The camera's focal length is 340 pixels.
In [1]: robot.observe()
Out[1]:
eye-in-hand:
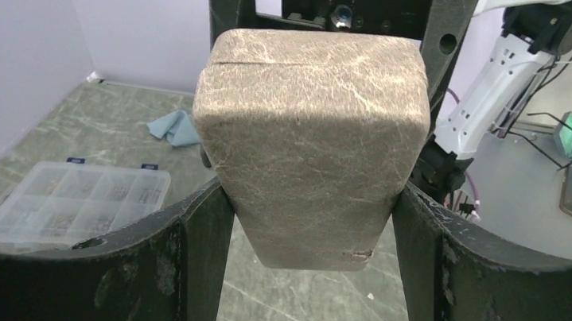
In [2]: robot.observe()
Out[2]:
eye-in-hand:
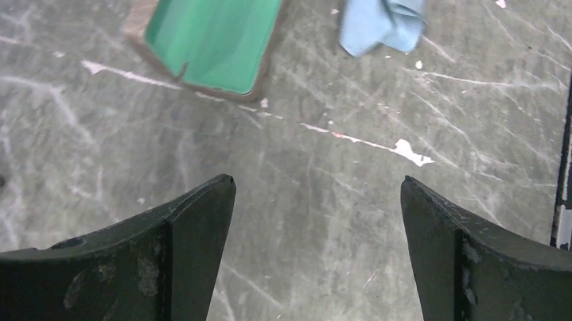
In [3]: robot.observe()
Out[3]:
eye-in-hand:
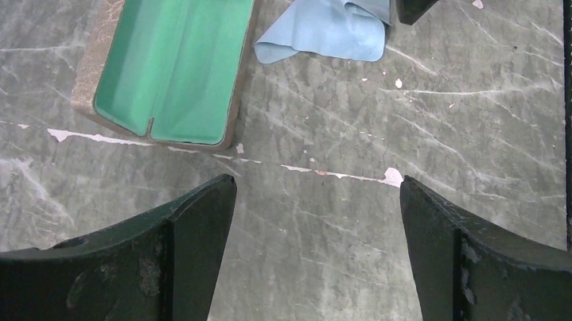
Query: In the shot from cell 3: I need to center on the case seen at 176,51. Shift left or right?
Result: left
